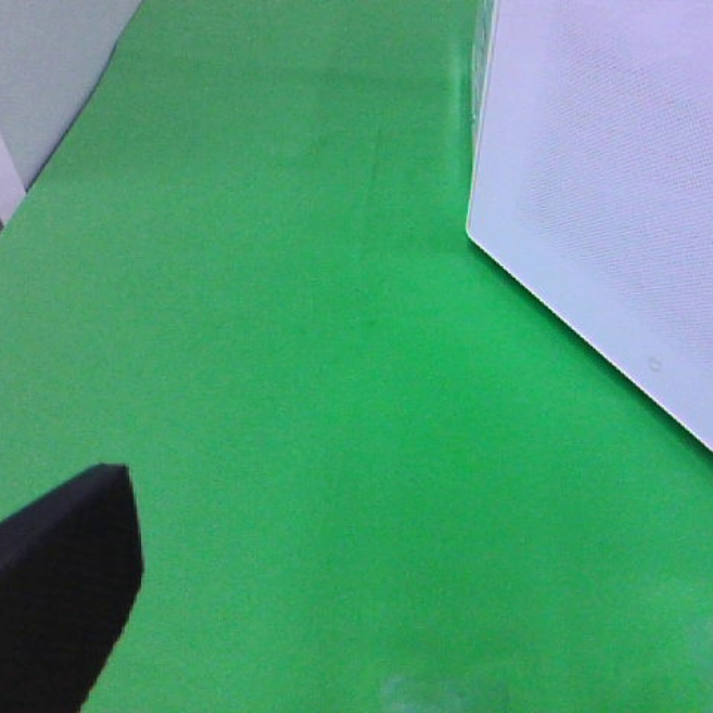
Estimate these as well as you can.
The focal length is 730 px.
the green cloth at [415, 505] L-R distance from jaws:
0.9 centimeters to the left
end effector advance needed to reach the green cloth at [415, 505]:
24.2 centimeters
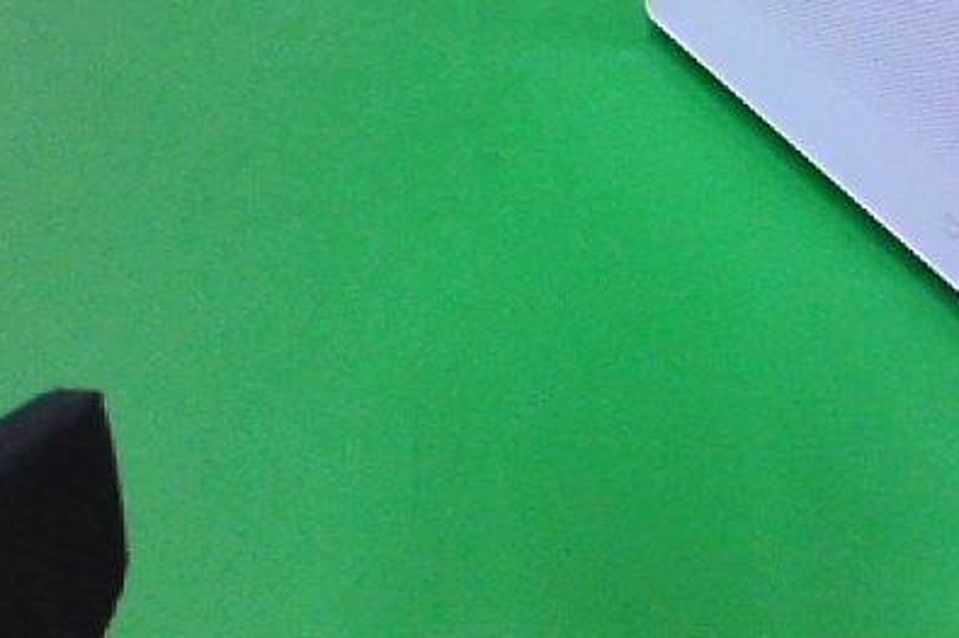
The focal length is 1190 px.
the green cloth at [566, 457] L-R distance from jaws:
1.0 centimeters to the left
end effector advance needed to reach the green cloth at [566, 457]:
24.2 centimeters
